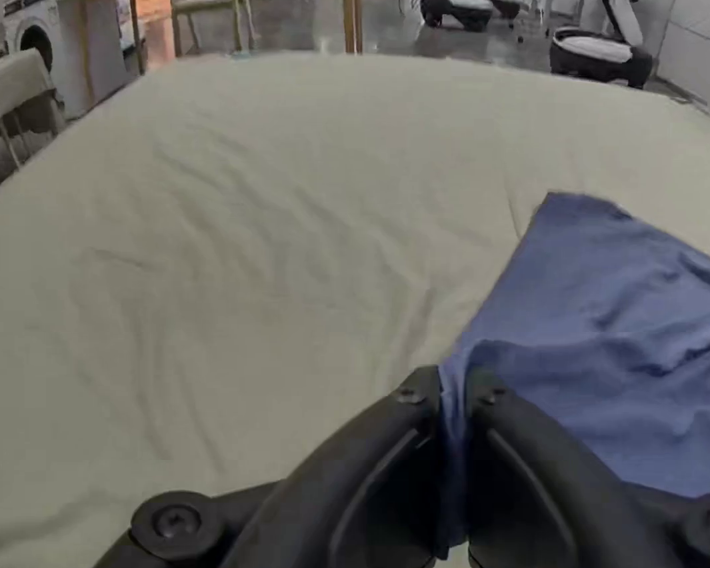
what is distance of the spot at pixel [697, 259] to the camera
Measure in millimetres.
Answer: 308
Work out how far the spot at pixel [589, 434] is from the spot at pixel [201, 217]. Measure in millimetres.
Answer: 420
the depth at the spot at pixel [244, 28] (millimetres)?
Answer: 2428
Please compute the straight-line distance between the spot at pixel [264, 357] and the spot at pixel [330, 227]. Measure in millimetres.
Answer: 158
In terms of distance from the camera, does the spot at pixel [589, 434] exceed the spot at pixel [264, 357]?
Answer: no
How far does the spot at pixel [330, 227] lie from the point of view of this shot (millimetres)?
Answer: 395
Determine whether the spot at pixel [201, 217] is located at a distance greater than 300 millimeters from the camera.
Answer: yes
